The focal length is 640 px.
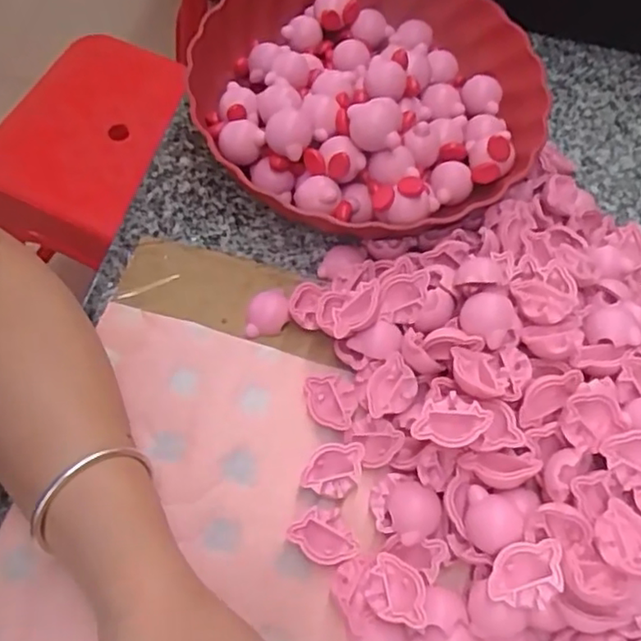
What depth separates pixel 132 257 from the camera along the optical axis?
16.15 inches

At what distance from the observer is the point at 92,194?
0.743 m

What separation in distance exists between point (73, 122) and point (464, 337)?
59.5 cm

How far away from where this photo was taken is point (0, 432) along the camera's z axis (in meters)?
0.315

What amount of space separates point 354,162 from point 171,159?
13.7 centimetres

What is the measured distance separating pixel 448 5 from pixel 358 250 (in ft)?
0.732

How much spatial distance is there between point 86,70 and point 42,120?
9.5cm

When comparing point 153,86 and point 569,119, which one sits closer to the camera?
point 569,119

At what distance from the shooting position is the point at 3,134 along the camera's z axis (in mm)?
723

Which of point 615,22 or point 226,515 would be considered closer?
point 226,515

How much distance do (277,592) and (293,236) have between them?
22.1 cm

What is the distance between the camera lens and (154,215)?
430 mm

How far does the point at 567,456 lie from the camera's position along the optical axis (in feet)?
1.038

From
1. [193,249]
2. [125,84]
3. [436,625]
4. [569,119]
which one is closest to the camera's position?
[436,625]

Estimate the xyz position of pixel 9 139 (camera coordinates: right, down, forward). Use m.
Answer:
(-0.362, -0.210, 0.716)

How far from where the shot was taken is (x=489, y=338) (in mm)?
347

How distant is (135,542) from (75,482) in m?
0.040

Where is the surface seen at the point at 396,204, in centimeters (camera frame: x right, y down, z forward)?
(4.4, -7.0, 39.3)

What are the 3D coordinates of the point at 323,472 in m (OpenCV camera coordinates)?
(0.001, 0.083, 0.355)

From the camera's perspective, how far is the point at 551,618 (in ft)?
1.071

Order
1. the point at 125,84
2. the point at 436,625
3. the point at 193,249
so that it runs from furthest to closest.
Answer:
1. the point at 125,84
2. the point at 193,249
3. the point at 436,625

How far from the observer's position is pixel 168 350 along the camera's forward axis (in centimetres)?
38.2

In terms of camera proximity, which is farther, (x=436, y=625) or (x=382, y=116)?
(x=382, y=116)
